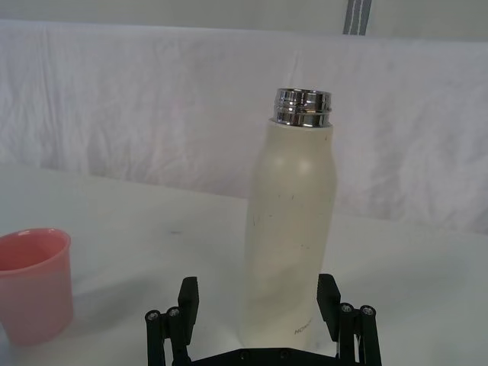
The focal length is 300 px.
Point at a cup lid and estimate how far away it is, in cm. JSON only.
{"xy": [303, 108], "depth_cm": 20.5}
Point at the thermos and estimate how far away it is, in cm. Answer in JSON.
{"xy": [293, 229], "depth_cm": 21.8}
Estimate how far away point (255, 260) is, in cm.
24.2
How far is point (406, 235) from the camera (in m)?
0.493
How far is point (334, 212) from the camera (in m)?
0.616
